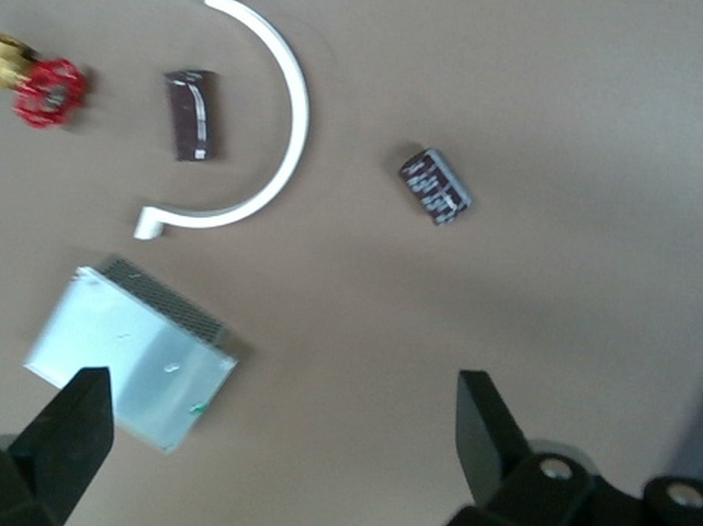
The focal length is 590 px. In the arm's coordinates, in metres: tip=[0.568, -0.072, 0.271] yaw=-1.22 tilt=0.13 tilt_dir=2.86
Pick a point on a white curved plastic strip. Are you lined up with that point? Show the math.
White curved plastic strip: pixel (153, 219)
Spot straight below the gripper: (335, 193)
Error right in the image ≈ -0.129 m
Error up in the image ≈ -0.014 m
Image right, in the arm's axes = (cos(yaw), sin(yaw)) = (cos(-1.22), sin(-1.22)) = (0.344, -0.939)
Image up, in the arm's axes = (-sin(yaw), cos(yaw)) = (0.939, 0.344)
Move = error right × image right + error up × image up = -0.129 × (0.344, -0.939) + (-0.014) × (0.939, 0.344) = (-0.058, 0.116) m
Goal = tip + move = (0.568, -0.072) + (-0.058, 0.116) = (0.510, 0.044) m
Length of the move = √((-0.058)² + 0.116²) = 0.130 m
Lined up (within 0.02 m)? 0.130 ≥ 0.02, so no
